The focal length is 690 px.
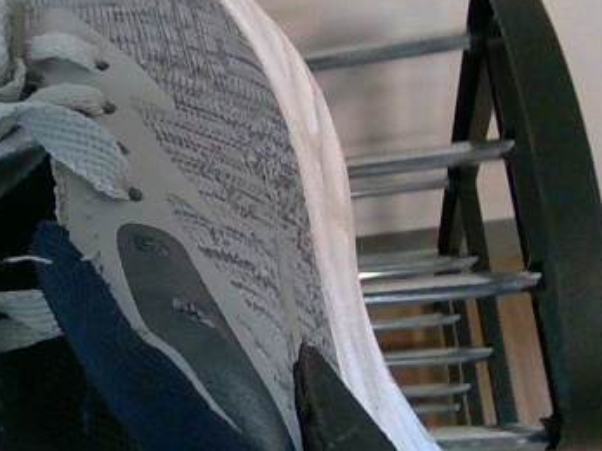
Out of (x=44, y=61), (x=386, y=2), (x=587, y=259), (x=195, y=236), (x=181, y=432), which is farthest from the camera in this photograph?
(x=386, y=2)

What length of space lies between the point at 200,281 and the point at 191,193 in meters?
0.02

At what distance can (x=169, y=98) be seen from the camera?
0.422ft

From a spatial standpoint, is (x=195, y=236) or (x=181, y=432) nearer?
(x=181, y=432)

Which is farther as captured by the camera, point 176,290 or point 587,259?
point 587,259

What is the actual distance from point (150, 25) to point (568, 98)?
0.17 m

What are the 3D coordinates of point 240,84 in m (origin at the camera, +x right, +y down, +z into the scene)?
(-0.013, -0.029, 0.140)

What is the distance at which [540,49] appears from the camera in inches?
10.49

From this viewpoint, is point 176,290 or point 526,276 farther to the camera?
point 526,276

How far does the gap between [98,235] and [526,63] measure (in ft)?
0.72

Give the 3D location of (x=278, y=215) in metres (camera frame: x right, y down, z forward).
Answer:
(-0.004, -0.002, 0.125)

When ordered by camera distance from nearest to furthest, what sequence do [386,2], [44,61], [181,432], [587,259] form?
[181,432], [44,61], [587,259], [386,2]

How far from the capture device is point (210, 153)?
0.403 feet

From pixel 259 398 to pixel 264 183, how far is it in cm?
5.6

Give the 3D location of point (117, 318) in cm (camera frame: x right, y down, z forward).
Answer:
(-1.9, 1.0, 7.1)

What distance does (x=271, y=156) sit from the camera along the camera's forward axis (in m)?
0.13

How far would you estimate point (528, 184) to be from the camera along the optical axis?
0.835ft

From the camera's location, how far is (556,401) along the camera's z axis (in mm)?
244

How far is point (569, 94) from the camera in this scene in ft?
0.84

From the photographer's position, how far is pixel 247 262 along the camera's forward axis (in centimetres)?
10.5

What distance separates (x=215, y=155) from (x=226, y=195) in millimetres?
11

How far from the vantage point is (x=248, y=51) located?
146 millimetres

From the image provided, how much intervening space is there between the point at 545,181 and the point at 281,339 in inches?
6.93
